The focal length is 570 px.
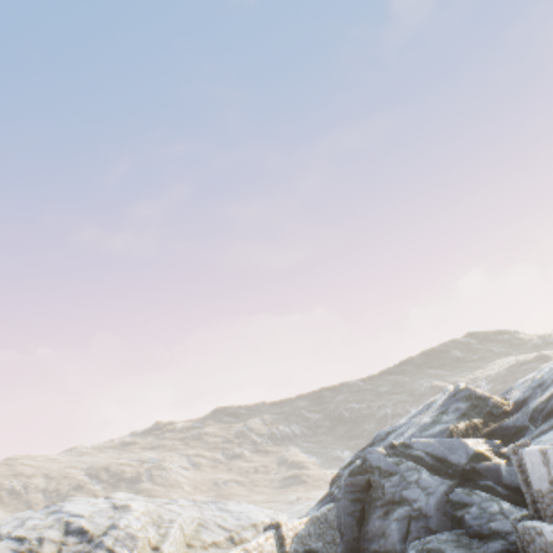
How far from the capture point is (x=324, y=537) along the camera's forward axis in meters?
23.4

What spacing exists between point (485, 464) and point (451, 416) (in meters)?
7.24

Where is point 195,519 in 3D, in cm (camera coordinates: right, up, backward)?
(-334, -1143, -2836)

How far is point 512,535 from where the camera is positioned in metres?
17.7

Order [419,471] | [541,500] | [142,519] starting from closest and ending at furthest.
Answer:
[541,500], [419,471], [142,519]

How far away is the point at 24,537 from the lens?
24.1m

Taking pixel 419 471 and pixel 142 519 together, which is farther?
pixel 142 519

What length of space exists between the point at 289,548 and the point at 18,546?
10.3m

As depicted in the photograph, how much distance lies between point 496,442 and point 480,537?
503 cm

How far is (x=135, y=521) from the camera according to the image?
24993 millimetres

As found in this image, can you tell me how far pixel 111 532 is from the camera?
932 inches

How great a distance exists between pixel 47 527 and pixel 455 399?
61.9 ft

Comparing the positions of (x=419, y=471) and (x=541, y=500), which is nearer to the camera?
(x=541, y=500)

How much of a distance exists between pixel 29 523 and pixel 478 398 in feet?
69.8

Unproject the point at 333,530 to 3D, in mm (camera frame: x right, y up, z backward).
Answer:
(2675, -10759, -24380)

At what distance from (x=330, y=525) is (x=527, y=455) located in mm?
9976

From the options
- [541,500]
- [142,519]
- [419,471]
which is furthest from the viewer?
[142,519]

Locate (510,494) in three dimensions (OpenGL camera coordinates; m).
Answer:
(8.64, -8.04, -19.79)

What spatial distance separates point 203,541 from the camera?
2597cm

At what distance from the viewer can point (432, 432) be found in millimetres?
26590

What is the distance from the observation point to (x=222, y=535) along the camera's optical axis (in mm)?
26371

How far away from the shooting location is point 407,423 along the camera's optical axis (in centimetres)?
3094
